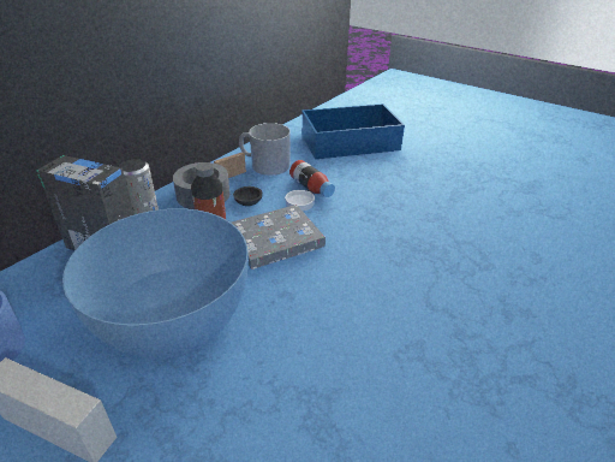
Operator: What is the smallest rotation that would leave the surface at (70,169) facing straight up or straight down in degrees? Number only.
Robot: 0
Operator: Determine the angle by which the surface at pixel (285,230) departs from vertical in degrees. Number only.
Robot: 90
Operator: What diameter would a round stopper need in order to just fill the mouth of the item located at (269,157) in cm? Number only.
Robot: 8.8
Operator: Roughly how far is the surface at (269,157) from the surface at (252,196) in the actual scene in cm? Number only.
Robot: 10.9
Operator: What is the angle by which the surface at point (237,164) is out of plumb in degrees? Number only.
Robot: 0
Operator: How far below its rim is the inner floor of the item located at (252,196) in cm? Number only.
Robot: 1.3
